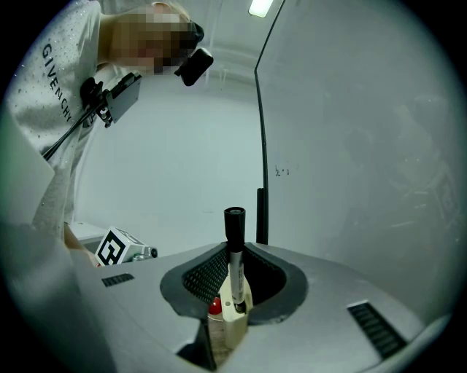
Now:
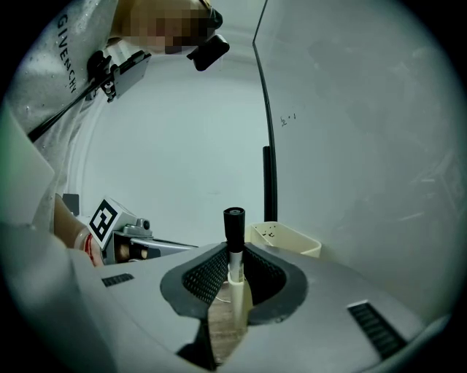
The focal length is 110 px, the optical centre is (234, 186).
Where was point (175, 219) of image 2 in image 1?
[173, 237]
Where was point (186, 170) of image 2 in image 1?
[185, 190]
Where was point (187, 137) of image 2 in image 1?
[188, 157]
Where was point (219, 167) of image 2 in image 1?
[218, 188]
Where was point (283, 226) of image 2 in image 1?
hidden
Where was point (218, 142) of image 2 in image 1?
[217, 163]
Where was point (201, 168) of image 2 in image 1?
[200, 188]
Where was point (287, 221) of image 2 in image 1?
hidden
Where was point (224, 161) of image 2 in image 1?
[223, 182]
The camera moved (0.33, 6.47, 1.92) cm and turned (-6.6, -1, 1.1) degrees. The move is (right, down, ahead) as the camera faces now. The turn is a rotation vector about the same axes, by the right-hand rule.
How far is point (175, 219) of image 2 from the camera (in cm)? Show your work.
In image 1: (173, 237)
Lens distortion: too large to triangulate
Depth: about 80.4 cm
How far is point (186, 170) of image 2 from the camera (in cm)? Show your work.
In image 1: (185, 190)
Lens distortion: small
Without the rotation = (185, 190) rotated by (6.6, 1, -1.1) degrees = (187, 178)
Parallax in y = 178 - 170 = 8 px, too small to triangulate
Depth: about 79.9 cm
